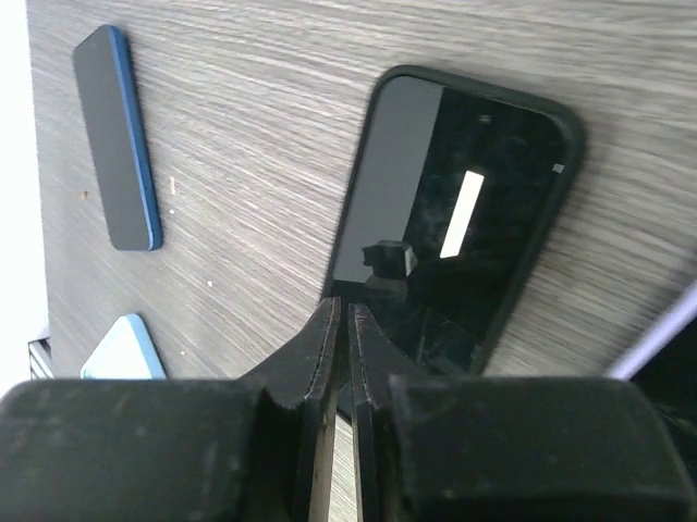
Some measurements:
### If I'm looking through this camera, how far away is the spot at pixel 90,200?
It's 14 in away.

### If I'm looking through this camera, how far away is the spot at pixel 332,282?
It's 7 in away.

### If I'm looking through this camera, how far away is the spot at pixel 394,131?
It's 6 in away.

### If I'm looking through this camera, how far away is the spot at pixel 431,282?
It's 6 in away.

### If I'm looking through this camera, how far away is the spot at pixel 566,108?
It's 5 in away.

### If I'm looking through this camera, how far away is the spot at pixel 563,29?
It's 5 in away.

